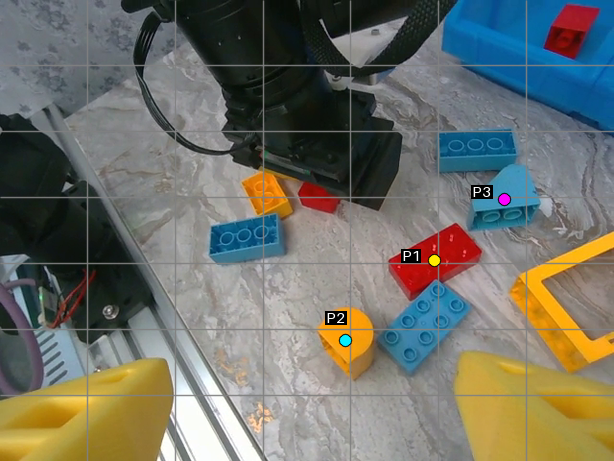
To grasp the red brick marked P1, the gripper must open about 34mm.
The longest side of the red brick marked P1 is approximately 66mm.
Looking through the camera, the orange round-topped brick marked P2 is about 237mm away.
